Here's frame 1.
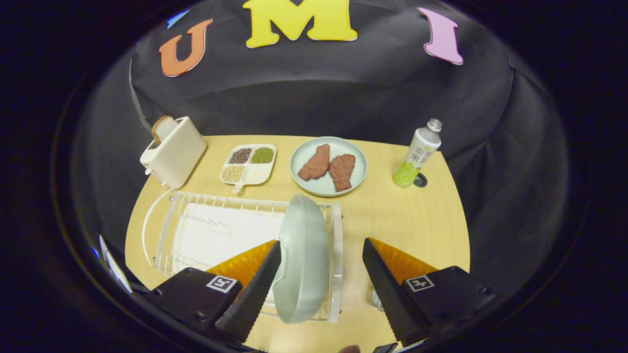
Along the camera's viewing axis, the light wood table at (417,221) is 336 mm out.
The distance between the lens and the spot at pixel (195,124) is 605 mm.
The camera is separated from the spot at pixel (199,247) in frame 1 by 295 mm.
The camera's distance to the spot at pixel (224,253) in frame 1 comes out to 294 mm.
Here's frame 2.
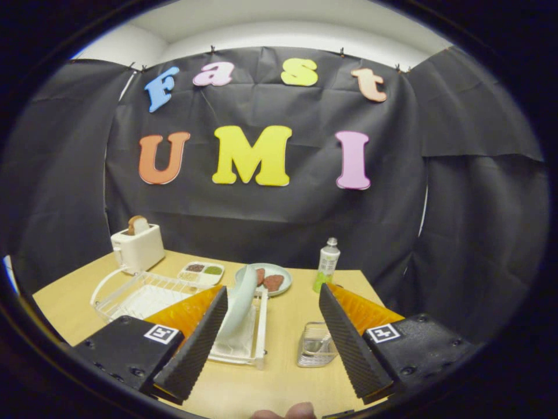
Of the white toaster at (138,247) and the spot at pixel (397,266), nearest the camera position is the white toaster at (138,247).
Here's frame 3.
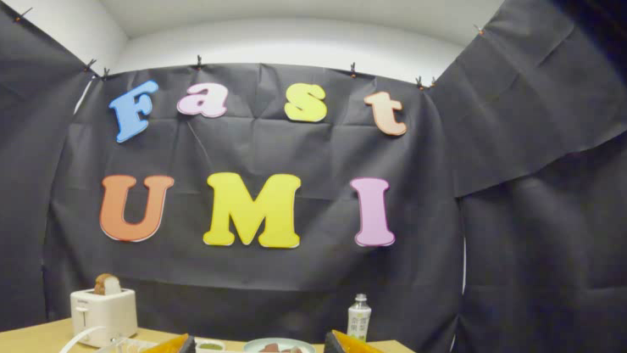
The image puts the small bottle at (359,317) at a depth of 595 mm.
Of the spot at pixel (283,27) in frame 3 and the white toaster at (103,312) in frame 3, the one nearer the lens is the white toaster at (103,312) in frame 3.
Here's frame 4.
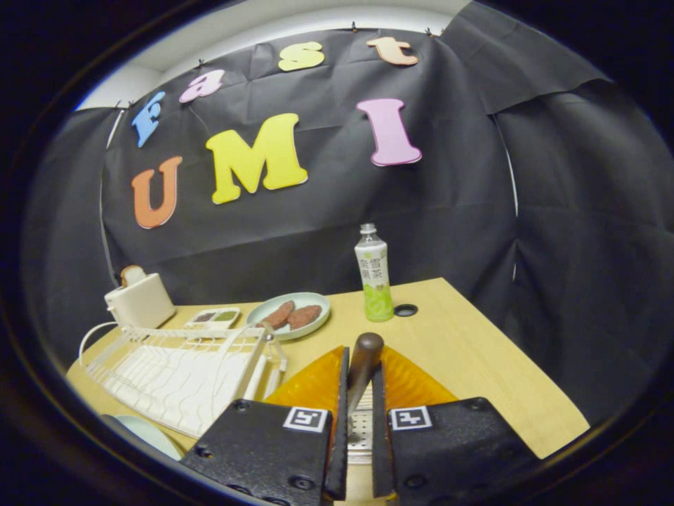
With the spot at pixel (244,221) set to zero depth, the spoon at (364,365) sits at -605 mm.
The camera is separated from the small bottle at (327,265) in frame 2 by 544 mm.
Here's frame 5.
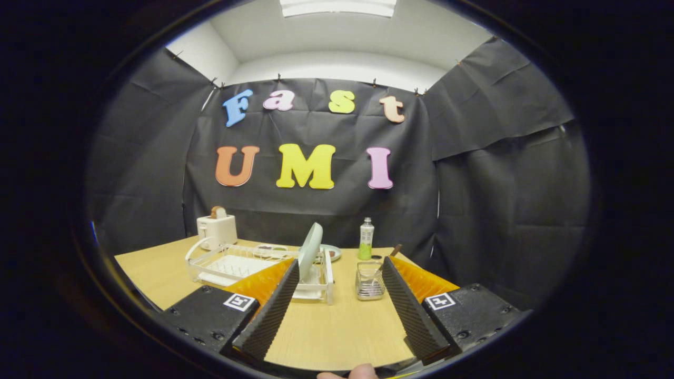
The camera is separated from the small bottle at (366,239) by 703 mm.
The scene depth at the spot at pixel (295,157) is 1003 mm.
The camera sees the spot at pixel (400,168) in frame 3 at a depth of 1168 mm.
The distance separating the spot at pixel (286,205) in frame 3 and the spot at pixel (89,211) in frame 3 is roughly 809 mm.
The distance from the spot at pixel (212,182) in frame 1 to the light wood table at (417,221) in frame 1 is 583 mm.
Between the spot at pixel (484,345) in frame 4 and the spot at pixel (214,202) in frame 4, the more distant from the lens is the spot at pixel (214,202) in frame 4.
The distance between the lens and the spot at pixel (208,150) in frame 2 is 791 mm.
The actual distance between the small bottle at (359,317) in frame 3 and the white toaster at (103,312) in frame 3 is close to 649 mm.
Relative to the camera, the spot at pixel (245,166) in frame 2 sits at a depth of 812 mm.
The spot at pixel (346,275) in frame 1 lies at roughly 274 mm from the camera.
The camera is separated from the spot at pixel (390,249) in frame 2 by 853 mm.
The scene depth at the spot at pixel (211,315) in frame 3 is 778 mm.
